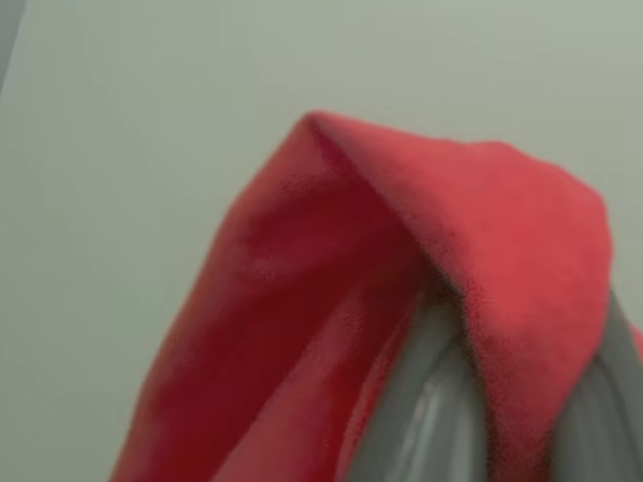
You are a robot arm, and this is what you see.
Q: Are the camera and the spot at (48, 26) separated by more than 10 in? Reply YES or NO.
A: YES
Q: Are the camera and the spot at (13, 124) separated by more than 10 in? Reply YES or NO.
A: YES
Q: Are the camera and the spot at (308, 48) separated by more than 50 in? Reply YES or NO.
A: NO
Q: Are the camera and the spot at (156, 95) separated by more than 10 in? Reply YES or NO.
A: YES
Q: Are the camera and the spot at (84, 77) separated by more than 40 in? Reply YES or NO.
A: NO
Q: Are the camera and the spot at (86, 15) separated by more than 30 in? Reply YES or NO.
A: NO
